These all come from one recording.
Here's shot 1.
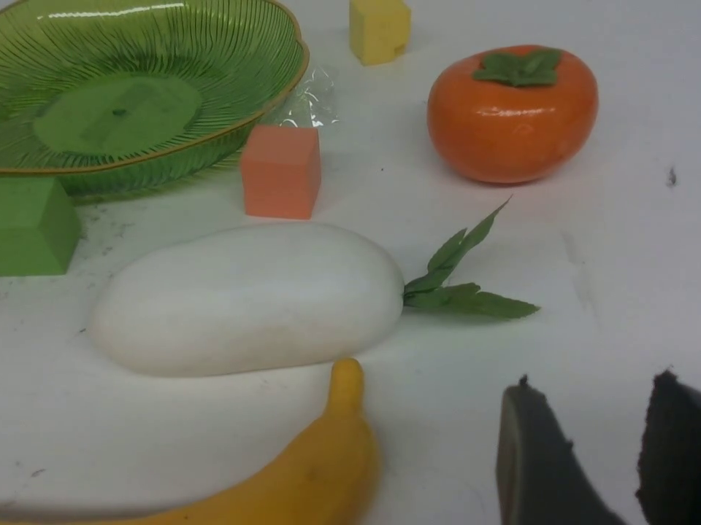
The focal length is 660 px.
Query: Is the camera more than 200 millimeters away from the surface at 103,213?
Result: Yes.
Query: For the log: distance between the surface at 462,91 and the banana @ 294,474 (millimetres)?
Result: 211 millimeters.
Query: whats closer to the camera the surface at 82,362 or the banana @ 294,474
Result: The banana @ 294,474.
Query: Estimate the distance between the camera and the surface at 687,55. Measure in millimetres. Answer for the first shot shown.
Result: 482 millimeters.
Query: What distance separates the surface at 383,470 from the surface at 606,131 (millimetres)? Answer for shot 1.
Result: 271 millimeters.
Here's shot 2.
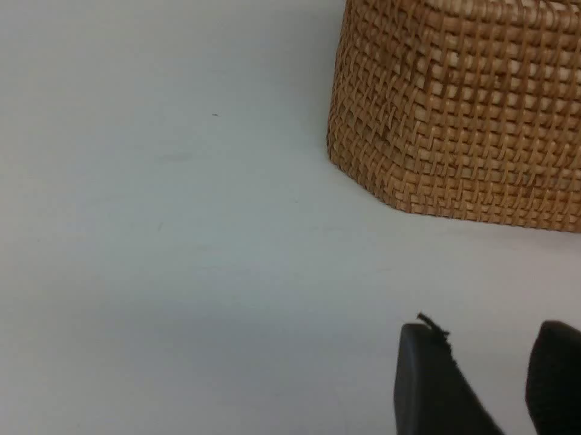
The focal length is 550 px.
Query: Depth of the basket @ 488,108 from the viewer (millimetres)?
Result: 260 millimeters.
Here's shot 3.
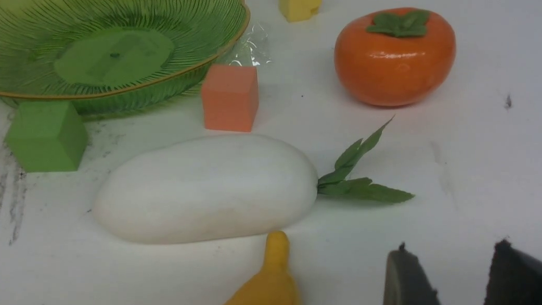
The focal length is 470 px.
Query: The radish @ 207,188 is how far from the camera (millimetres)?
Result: 258 millimeters.
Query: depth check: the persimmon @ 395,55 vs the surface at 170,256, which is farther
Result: The persimmon @ 395,55.
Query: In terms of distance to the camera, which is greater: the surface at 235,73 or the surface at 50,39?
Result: The surface at 50,39.
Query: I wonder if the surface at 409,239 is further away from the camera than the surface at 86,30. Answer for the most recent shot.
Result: No.
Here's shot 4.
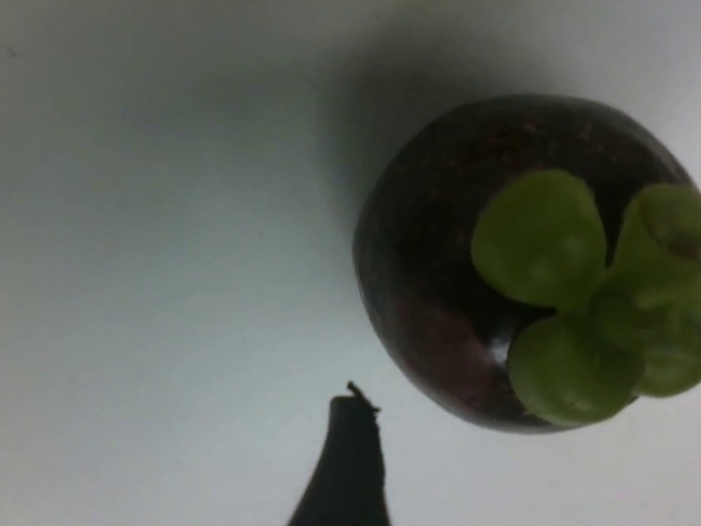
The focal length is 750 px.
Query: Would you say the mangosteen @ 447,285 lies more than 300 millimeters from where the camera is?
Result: No.
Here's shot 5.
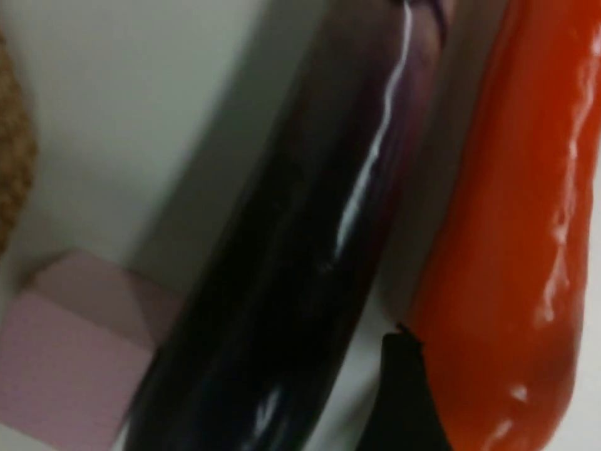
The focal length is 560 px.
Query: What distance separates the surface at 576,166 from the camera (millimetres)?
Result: 117 millimeters.
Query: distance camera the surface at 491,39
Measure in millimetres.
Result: 140 millimeters.
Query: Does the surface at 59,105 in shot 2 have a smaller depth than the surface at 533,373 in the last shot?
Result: No.
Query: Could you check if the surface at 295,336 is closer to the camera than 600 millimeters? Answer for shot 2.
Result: Yes.
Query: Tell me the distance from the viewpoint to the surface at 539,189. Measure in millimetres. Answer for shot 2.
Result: 288 millimeters.
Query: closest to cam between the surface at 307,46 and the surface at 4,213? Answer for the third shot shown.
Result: The surface at 4,213.
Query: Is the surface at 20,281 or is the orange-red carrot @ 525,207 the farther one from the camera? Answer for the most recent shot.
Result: The surface at 20,281.
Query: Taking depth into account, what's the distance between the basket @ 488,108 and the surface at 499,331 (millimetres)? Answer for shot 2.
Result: 104 millimeters.
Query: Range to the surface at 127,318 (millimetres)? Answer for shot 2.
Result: 241 millimeters.
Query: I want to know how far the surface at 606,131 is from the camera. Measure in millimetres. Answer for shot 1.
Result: 412 millimeters.
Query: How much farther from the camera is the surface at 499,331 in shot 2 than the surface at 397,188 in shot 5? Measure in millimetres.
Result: 128 millimeters.
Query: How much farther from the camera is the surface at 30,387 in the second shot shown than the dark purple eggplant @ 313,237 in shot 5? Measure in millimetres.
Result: 93 millimeters.
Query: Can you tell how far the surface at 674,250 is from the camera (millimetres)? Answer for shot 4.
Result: 106 millimeters.
